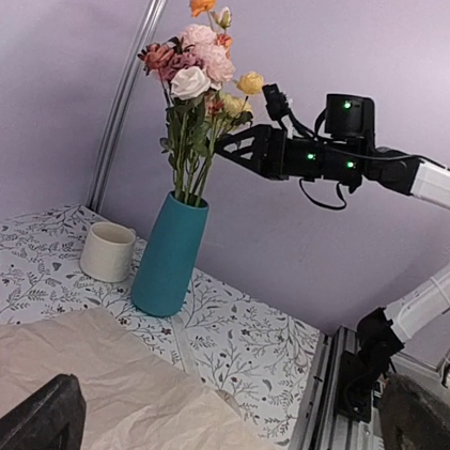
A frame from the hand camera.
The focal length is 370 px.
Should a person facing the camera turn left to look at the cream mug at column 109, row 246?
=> No.
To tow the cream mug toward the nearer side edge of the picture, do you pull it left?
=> Yes.
